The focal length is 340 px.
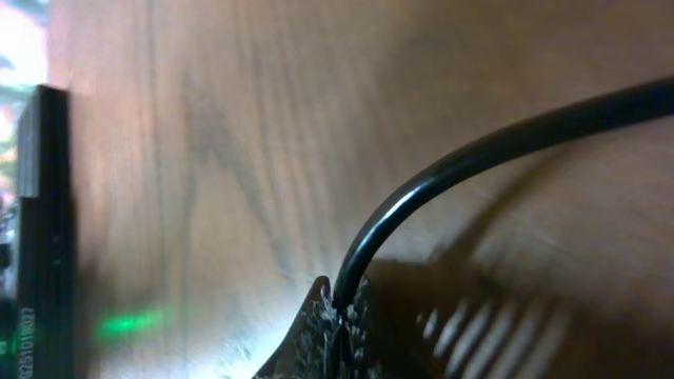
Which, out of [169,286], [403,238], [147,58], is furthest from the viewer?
[147,58]

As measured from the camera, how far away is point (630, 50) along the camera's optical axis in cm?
6.9

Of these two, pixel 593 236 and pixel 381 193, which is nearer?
pixel 593 236

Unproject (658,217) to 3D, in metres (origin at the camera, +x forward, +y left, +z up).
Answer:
(0.064, -0.061, -0.006)

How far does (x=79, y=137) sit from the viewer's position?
268mm

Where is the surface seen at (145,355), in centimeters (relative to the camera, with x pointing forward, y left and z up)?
(17.0, 9.4, -8.4)

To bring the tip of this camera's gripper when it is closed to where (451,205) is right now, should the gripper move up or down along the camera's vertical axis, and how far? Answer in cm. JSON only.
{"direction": "up", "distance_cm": 3.0}

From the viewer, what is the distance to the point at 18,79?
0.710m

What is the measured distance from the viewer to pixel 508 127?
0.256 ft

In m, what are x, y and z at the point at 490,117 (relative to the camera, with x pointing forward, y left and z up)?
(0.084, -0.038, 0.017)

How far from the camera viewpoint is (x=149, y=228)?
0.182 m

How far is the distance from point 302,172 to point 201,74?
0.088m

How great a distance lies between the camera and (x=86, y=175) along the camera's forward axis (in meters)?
0.247

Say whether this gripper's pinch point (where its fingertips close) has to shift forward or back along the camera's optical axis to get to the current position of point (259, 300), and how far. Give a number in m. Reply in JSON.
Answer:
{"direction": "forward", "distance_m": 0.030}

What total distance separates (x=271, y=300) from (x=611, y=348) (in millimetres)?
95

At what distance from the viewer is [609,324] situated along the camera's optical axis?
0.066 m

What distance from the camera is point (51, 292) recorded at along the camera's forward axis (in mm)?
227

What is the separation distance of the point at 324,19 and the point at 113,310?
0.197 m

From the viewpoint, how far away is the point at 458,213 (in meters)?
0.086

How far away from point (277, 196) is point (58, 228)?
0.715ft

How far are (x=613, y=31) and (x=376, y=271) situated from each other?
0.078 m

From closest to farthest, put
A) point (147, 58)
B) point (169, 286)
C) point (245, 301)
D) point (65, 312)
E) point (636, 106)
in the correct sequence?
point (636, 106) → point (245, 301) → point (169, 286) → point (147, 58) → point (65, 312)

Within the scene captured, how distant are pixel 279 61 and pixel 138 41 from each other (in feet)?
0.469

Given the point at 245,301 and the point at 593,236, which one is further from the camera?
the point at 245,301

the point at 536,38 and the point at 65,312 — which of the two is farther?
the point at 65,312

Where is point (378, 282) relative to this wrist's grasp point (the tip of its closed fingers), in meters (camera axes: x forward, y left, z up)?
(0.002, -0.013, 0.008)

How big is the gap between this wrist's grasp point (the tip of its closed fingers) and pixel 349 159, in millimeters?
46
